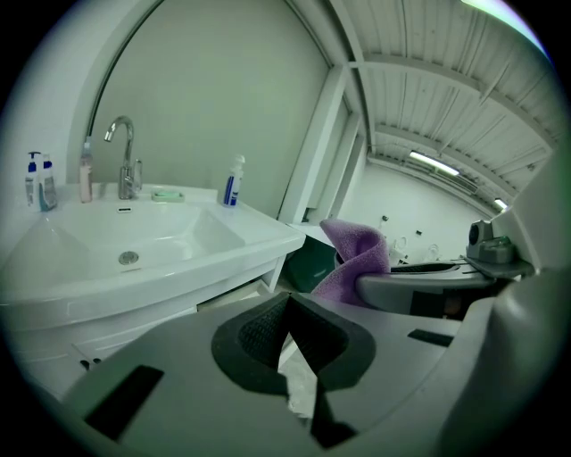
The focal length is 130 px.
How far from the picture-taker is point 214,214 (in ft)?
1.536

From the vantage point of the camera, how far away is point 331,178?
7.171ft

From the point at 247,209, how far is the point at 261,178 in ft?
1.953

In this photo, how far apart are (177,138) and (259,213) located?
59.2cm

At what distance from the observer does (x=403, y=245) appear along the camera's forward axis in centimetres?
305.2

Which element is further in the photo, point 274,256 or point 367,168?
point 367,168

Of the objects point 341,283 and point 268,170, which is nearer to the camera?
point 341,283

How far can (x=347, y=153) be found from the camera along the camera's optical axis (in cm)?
200.2

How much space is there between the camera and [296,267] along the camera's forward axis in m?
1.202

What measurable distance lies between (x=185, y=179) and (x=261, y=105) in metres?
0.728

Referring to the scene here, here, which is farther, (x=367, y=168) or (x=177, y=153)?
(x=367, y=168)

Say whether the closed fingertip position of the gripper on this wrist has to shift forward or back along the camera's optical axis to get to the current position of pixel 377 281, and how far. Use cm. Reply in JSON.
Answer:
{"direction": "back", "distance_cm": 2.0}

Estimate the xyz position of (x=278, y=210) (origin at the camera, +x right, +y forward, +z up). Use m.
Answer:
(-0.098, 1.525, 0.194)

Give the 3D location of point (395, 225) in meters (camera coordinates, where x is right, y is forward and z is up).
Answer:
(3.237, 3.400, 0.052)

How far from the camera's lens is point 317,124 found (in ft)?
3.979

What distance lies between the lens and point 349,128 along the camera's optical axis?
6.238ft

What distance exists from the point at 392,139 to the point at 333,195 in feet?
7.425

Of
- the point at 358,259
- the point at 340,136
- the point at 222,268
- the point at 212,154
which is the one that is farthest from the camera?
the point at 340,136

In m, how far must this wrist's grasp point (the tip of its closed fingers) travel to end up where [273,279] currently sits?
0.434

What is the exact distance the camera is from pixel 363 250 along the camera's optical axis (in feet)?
0.421

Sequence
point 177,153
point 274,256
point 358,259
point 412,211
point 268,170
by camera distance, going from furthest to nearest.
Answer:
point 412,211 > point 268,170 > point 177,153 > point 274,256 > point 358,259

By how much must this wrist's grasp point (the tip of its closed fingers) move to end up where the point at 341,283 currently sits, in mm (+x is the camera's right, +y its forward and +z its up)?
(43, 7, 0)

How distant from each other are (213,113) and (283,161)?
750 mm

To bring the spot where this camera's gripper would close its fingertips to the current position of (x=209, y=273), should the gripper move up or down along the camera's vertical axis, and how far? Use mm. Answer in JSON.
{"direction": "down", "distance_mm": 24}

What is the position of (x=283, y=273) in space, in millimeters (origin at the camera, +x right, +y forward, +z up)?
(-47, 1487, -531)

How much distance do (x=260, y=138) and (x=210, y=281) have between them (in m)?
1.044

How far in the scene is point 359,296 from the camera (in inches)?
4.21
